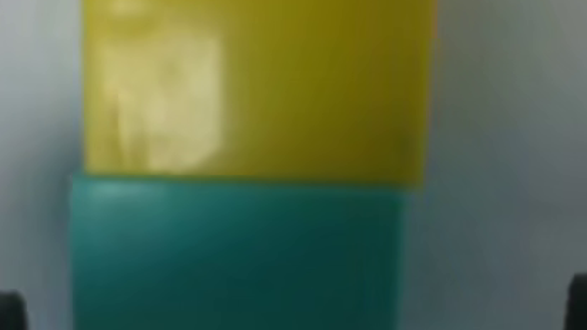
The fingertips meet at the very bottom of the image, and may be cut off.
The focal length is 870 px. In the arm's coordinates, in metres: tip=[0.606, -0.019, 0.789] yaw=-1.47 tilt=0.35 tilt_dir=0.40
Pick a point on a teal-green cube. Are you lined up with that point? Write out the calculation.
Teal-green cube: pixel (234, 315)
Where the gripper would land: (276, 323)
Gap right in the picture ≈ -0.005 m
Gap up in the picture ≈ 0.004 m
Picture right, in the arm's axes = (cos(yaw), sin(yaw)) = (cos(-1.47), sin(-1.47)) = (0.101, -0.995)
Picture up, in the arm's axes = (-sin(yaw), cos(yaw)) = (0.995, 0.101)
Move = gap right × picture right + gap up × picture up = -0.005 × (0.101, -0.995) + 0.004 × (0.995, 0.101) = (0.003, 0.005) m
Goal = tip + move = (0.606, -0.019) + (0.003, 0.005) = (0.609, -0.014) m
Length of the move = √(0.003² + 0.005²) = 0.006 m
Lined up (within 0.02 m)? 0.006 < 0.02, so yes
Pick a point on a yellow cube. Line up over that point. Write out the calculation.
Yellow cube: pixel (262, 2)
Where the gripper would land: (276, 323)
Gap right in the picture ≈ -0.001 m
Gap up in the picture ≈ 0.043 m
Picture right, in the arm's axes = (cos(yaw), sin(yaw)) = (cos(-1.47), sin(-1.47)) = (0.101, -0.995)
Picture up, in the arm's axes = (-sin(yaw), cos(yaw)) = (0.995, 0.101)
Move = gap right × picture right + gap up × picture up = -0.001 × (0.101, -0.995) + 0.043 × (0.995, 0.101) = (0.043, 0.005) m
Goal = tip + move = (0.606, -0.019) + (0.043, 0.005) = (0.649, -0.014) m
Length of the move = √(0.043² + 0.005²) = 0.043 m
Lined up before moving (within 0.02 m)? 0.043 ≥ 0.02, so no
